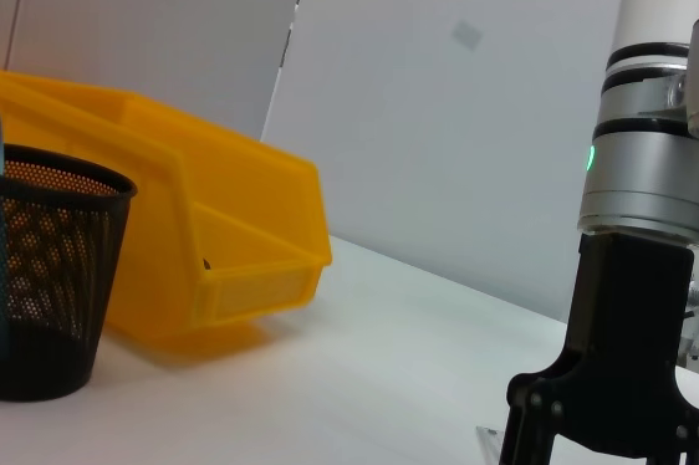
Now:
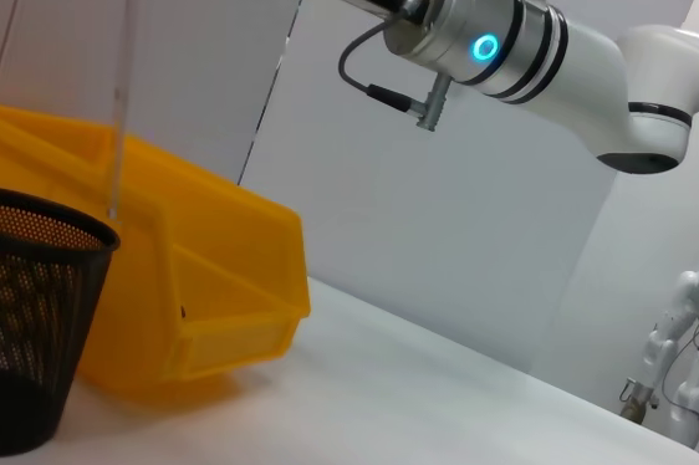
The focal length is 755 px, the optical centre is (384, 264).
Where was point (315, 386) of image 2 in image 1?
[342, 334]
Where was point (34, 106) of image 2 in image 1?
[50, 73]
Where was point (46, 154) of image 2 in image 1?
[63, 114]
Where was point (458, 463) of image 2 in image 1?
[487, 401]
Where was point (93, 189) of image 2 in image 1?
[110, 144]
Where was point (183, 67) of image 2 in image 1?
[195, 30]
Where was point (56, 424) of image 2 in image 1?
[89, 369]
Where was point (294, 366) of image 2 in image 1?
[321, 317]
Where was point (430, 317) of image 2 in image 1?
[457, 270]
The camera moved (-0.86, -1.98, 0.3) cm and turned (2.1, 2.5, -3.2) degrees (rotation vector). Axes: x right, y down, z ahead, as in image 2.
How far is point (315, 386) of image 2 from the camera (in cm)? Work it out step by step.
Same point in image 1: (342, 334)
Lens distortion: small
With the camera's turn undone = (342, 334) rotated by (-2.1, -2.5, 3.2) degrees = (304, 359)
Shift in y = 359 - 386 = -27 px
Pixels from centre = 359 - 264 = 95 px
Depth = (focal length × move down - pixels from centre × move ahead) / shift = (755 × (-1.98) - 95 × 0.3) / (-27) = (-1494.9 - 28.5) / (-27) = -1523.4 / (-27) = 56.4 cm
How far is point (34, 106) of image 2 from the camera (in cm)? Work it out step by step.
Same point in image 1: (50, 73)
Lens distortion: small
With the camera's turn undone = (50, 73) rotated by (-2.1, -2.5, 3.2) degrees = (24, 79)
Shift in y = 79 - 106 = -27 px
Pixels from centre = 79 - 264 = -185 px
Depth = (focal length × move down - pixels from centre × move ahead) / shift = (755 × (-1.98) - (-185) × 0.3) / (-27) = (-1494.9 - (-55.5)) / (-27) = -1439.4 / (-27) = 53.3 cm
